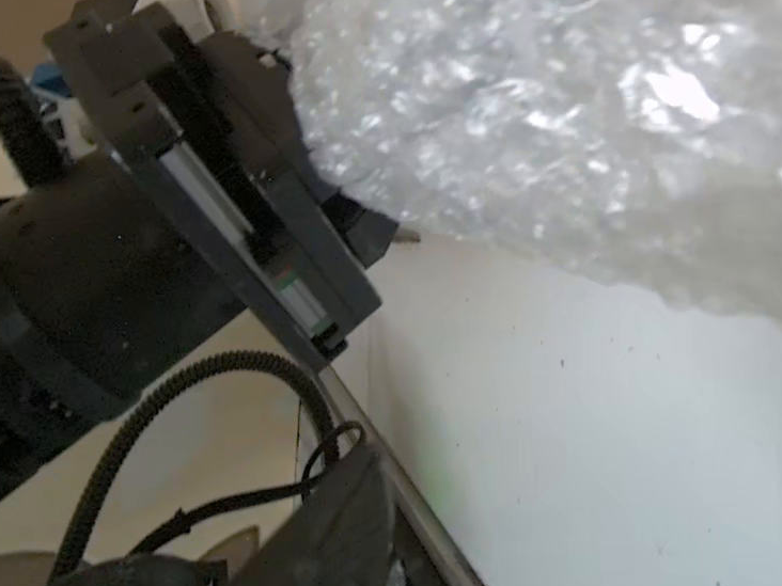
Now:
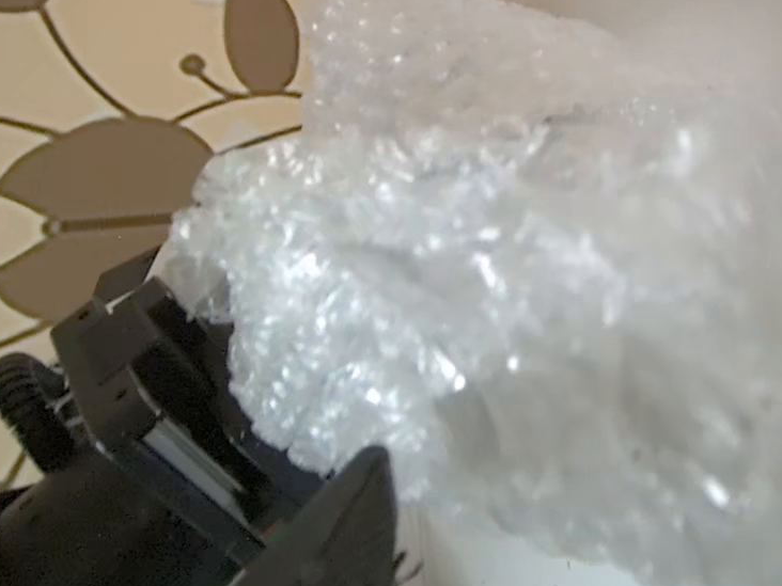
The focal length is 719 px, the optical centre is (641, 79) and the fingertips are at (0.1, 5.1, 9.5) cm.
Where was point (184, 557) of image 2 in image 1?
[189, 290]
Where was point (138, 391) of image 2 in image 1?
[157, 106]
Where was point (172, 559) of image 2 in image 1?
[177, 291]
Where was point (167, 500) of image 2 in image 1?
[180, 226]
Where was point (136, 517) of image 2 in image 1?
[140, 241]
